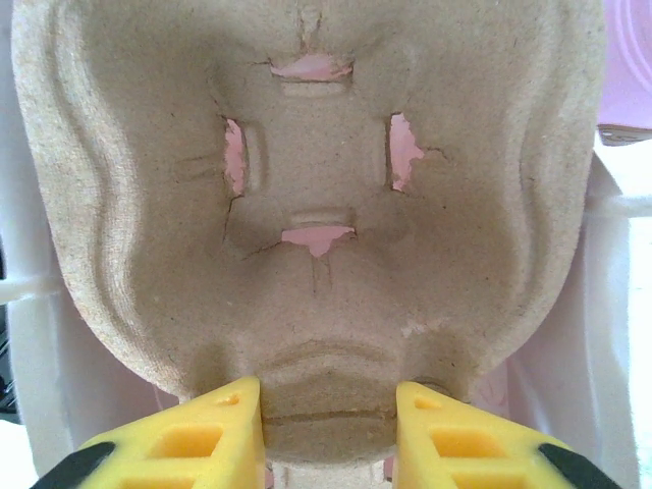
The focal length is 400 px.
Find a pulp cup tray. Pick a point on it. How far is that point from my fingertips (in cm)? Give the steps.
Where the fingertips would meet: pixel (328, 402), depth ≈ 9.3 cm
Pulp cup tray: pixel (317, 173), depth ≈ 11.5 cm
Ahead = object depth − fingertip depth = 11.5 − 9.3 = 2.2 cm
Right of the fingertips ≈ -0.3 cm
Down from the fingertips ≈ -5.7 cm
Straight-line distance = √(ahead² + right² + down²) = √(2.2² + (-0.3)² + (-5.7)²) = 6.1 cm
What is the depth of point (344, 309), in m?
0.09
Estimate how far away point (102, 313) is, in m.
0.08
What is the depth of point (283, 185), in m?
0.11
